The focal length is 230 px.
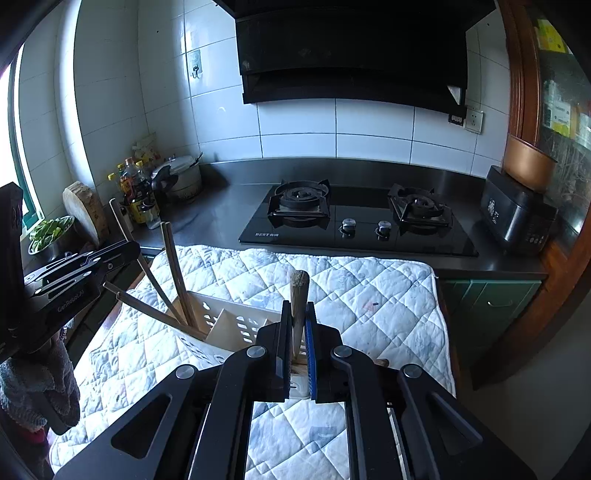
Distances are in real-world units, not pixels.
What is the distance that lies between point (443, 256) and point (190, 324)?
63.4cm

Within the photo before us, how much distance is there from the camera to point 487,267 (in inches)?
19.26

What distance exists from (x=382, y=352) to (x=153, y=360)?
420 mm

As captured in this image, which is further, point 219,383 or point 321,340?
point 321,340

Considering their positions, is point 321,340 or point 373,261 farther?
point 373,261

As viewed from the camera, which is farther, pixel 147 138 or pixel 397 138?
pixel 147 138

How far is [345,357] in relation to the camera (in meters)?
0.077

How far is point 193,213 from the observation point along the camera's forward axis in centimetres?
83.5

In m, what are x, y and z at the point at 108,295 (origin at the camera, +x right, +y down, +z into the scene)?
(-0.644, 0.151, 0.579)

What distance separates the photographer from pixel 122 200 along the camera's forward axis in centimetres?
77.4

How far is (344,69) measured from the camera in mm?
615

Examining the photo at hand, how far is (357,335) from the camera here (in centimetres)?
37.0

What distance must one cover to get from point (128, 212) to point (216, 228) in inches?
17.17

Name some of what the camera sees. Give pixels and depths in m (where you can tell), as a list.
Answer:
- holder (236, 325): 0.293 m
- black appliance (517, 218)
- white quilted cloth (369, 295): 0.436 m
- black gas hob (355, 222): 0.648 m

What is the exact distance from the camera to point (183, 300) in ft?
0.919

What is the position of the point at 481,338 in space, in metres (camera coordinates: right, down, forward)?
(0.778, 0.364, 0.657)

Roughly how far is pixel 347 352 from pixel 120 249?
0.196 metres

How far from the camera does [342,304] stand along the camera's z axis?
42.8cm
